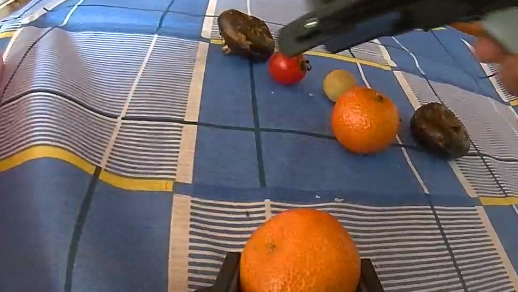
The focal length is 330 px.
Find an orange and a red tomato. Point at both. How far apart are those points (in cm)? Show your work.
Orange: at (299, 269), depth: about 9.5 cm
Red tomato: at (287, 67), depth: about 21.2 cm
Difference across the image: about 10.2 cm
Depth difference = 21.2 - 9.5 = 11.7 cm
Straight-line distance = sqrt(difference across the image^2 + depth difference^2) = sqrt(10.2^2 + 11.7^2) = 15.5 cm
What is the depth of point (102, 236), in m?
0.103
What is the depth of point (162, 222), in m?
0.126
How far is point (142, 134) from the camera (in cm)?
15.7
